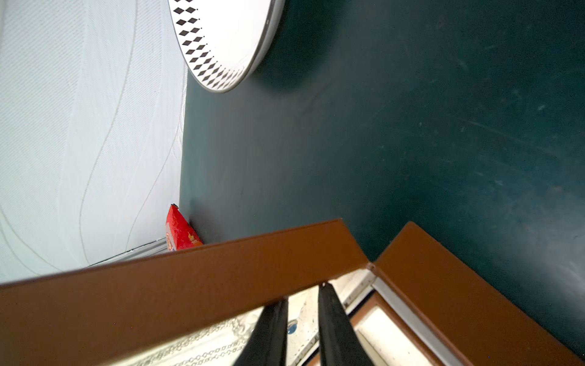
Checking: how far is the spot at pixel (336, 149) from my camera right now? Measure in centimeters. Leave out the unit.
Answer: 17.6
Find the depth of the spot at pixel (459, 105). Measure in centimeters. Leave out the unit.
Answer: 11.3
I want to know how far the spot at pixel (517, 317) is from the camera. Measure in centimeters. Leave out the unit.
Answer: 10.5
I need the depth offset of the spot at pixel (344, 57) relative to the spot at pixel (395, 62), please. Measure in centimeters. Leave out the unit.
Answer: 2.3
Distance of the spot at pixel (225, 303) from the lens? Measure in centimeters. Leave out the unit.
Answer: 7.0
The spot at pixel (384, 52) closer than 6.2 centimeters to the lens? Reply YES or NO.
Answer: NO
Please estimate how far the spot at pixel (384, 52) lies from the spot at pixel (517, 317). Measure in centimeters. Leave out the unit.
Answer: 15.8
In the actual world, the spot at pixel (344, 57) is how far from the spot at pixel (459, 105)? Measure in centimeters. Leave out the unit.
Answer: 8.3
